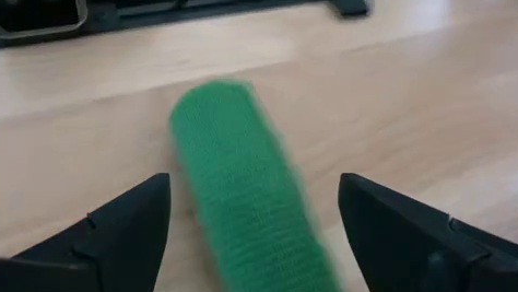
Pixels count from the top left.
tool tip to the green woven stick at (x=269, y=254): 1.0 inches
